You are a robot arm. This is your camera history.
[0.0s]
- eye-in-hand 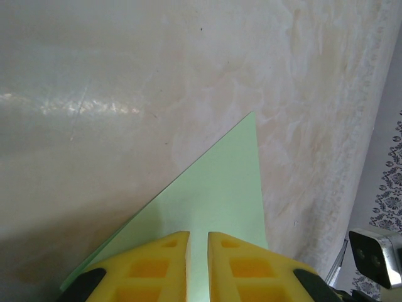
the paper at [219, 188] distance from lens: 11.0 cm
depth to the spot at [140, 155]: 7.3 cm
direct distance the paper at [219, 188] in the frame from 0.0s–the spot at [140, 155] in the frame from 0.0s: 4.8 cm
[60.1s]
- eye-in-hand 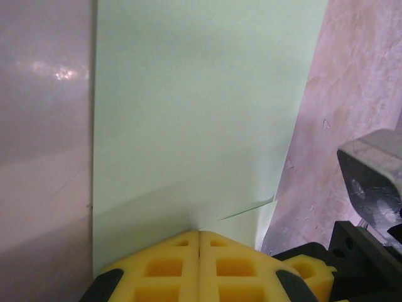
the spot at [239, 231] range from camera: 11.9 cm
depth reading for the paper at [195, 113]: 7.6 cm
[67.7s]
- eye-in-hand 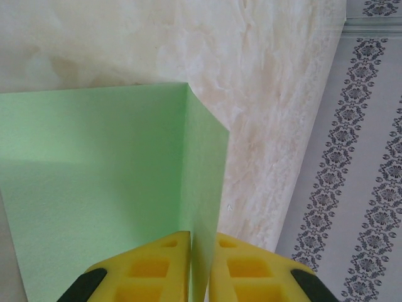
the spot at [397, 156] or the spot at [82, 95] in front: The spot at [82, 95]
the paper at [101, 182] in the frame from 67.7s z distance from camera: 10.9 cm
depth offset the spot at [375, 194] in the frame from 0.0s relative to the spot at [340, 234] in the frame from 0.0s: 8.7 cm
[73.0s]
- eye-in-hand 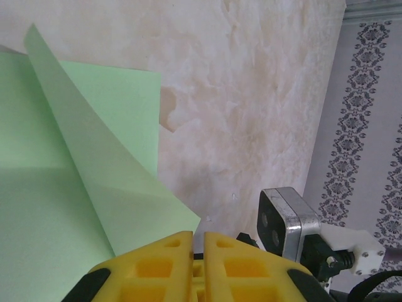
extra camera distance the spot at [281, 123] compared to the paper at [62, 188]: 25.2 cm
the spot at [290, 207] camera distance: 15.3 cm
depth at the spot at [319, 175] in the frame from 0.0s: 24.5 cm
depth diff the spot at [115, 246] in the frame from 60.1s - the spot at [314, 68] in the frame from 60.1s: -6.3 cm
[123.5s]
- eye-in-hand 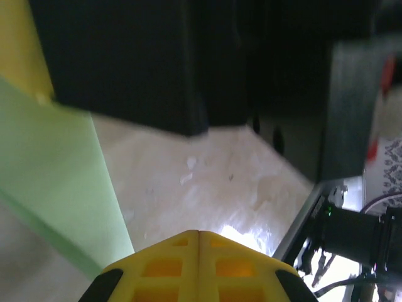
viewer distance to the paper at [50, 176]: 9.2 cm
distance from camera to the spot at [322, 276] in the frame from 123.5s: 37.0 cm
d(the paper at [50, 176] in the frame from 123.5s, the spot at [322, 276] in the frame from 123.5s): 41.1 cm
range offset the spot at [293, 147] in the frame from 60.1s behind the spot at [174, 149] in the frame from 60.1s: 6.5 cm
